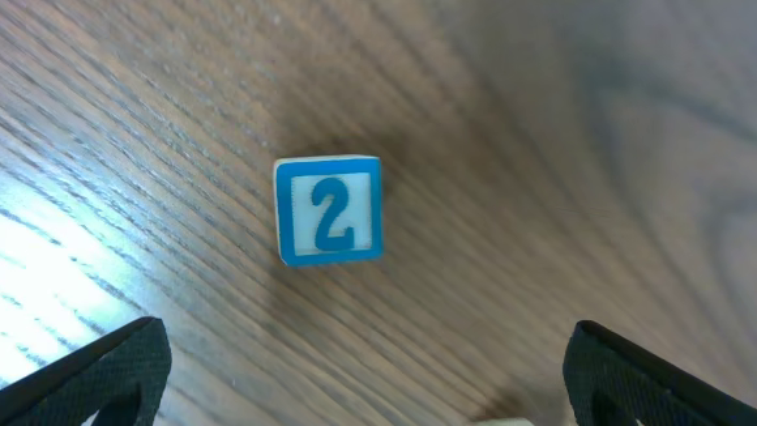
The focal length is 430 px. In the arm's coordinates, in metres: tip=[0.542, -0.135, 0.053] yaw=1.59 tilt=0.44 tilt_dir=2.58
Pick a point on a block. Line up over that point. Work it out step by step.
Block: pixel (326, 186)
Where the gripper would land: (318, 270)
Error right in the image: about -0.002 m
Error up in the image: about 0.033 m
Image right, in the arm's axes = (cos(yaw), sin(yaw)) = (cos(1.59), sin(1.59)) = (-0.019, 1.000)
Image up, in the arm's axes = (-sin(yaw), cos(yaw)) = (-1.000, -0.019)
Move = error right * image right + error up * image up = -0.002 * (-0.019, 1.000) + 0.033 * (-1.000, -0.019) = (-0.033, -0.003) m
New position = tip + move = (0.542, -0.135) + (-0.033, -0.003) = (0.509, -0.138) m
Length of the move = sqrt((-0.033)^2 + (-0.003)^2) = 0.033 m
Lined up already (within 0.02 m)? 0.033 >= 0.02, so no
